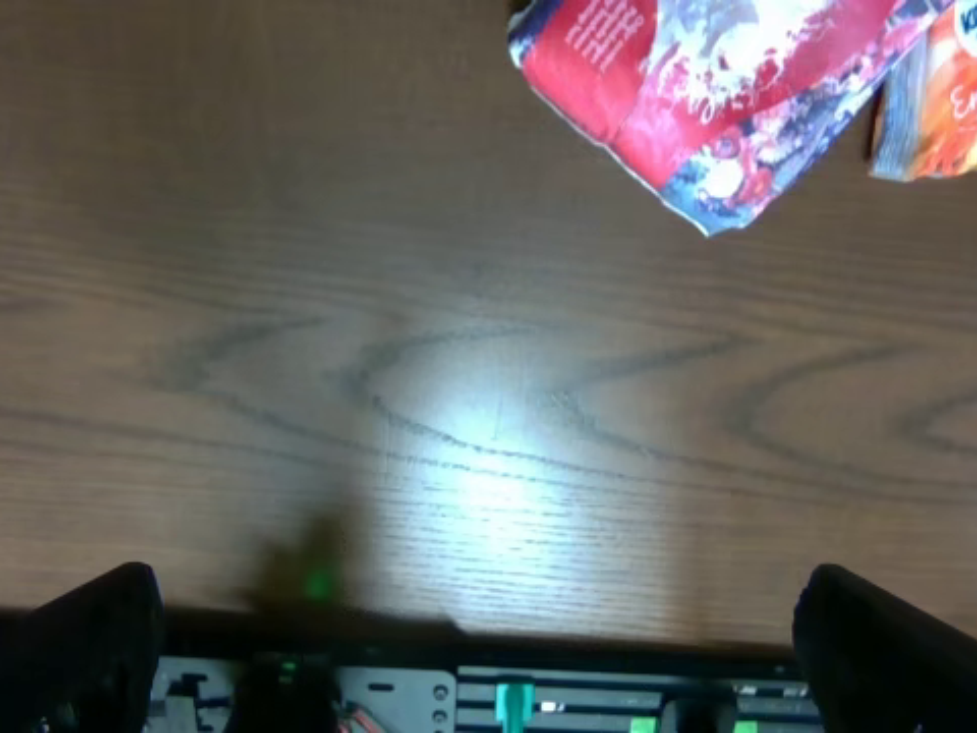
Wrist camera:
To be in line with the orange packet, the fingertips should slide 195 mm right.
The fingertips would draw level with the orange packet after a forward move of 219 mm.
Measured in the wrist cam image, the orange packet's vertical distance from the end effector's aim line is 49 mm up.
